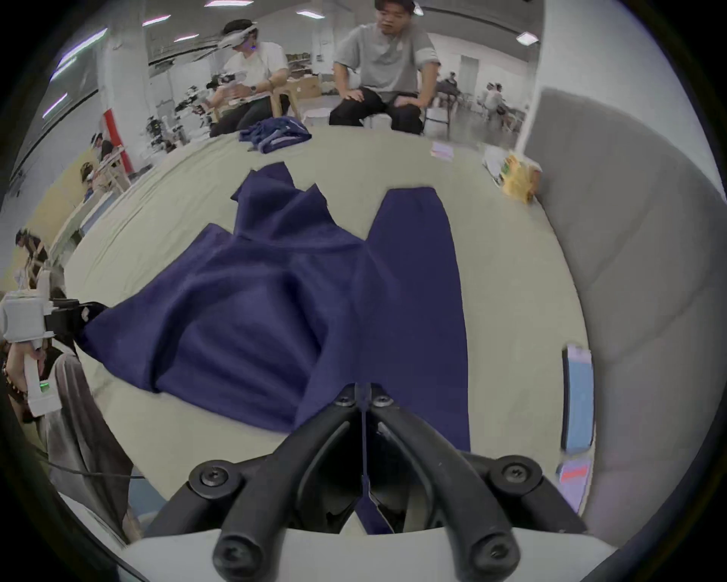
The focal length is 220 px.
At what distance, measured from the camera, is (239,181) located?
0.446 m

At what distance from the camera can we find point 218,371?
0.628 ft

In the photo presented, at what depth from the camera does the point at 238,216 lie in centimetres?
29.5

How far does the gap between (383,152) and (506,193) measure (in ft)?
1.203

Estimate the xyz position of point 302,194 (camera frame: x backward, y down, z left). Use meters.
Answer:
(-0.316, -0.157, 0.098)

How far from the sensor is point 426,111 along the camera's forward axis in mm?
2071

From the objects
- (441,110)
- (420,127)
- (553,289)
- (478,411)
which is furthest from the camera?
(441,110)

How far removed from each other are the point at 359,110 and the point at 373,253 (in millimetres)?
1100

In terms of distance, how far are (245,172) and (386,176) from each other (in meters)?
0.380

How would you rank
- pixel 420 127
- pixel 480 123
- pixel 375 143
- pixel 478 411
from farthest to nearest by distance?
pixel 480 123 > pixel 420 127 > pixel 375 143 > pixel 478 411

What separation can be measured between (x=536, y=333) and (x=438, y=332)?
0.556 feet

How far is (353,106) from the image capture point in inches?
33.26

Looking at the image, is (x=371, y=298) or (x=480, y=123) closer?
(x=371, y=298)

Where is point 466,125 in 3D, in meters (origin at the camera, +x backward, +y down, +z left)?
(-3.383, -3.551, -2.200)

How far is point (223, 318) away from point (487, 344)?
327 mm

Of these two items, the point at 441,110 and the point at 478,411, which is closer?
the point at 478,411

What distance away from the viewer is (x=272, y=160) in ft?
1.675

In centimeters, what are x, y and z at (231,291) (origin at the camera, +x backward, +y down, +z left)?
(-24.6, 0.0, 17.1)

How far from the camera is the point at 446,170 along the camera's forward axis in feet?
1.655

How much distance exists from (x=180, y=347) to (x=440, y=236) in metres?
0.409

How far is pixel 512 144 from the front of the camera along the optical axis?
10.200 ft

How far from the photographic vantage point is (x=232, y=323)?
21.9 cm
